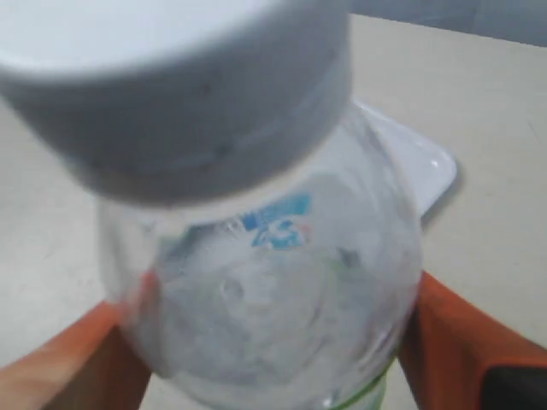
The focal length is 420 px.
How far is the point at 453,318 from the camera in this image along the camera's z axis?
87 millimetres

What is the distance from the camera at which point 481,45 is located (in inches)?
19.91

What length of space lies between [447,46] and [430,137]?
0.484 ft

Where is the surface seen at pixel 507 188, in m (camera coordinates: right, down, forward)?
(0.215, 0.000, 0.389)

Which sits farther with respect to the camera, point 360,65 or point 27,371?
point 360,65

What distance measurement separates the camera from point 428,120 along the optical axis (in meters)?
0.443

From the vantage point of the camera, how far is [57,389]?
2.64 inches

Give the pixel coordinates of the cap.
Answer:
(184, 77)

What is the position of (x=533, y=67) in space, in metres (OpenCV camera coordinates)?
(0.293, -0.137, 0.477)

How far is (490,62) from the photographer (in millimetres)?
486

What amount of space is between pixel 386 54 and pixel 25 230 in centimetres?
43.7

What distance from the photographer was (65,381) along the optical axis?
70 millimetres

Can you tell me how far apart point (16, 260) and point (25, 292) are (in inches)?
1.44

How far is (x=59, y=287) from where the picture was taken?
37.0 cm

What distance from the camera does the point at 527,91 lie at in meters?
0.456

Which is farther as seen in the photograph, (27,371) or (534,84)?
(534,84)

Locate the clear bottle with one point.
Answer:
(273, 299)

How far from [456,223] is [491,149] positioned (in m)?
0.096

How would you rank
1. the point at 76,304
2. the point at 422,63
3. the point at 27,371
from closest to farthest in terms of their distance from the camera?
the point at 27,371 → the point at 76,304 → the point at 422,63
